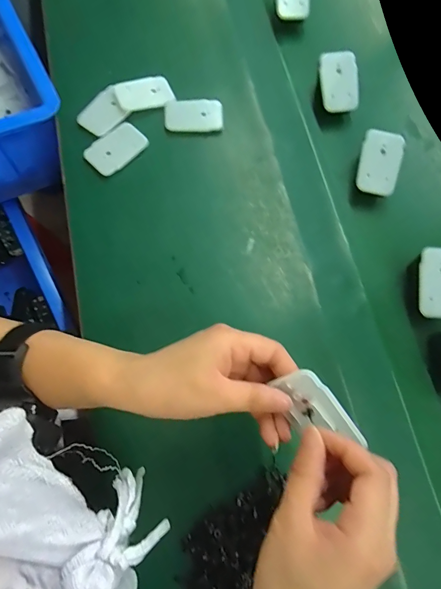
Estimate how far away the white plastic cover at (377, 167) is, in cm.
40.7
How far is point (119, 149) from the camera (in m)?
0.43
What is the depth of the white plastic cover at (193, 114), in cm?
44.3
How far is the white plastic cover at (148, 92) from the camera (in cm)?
44.5
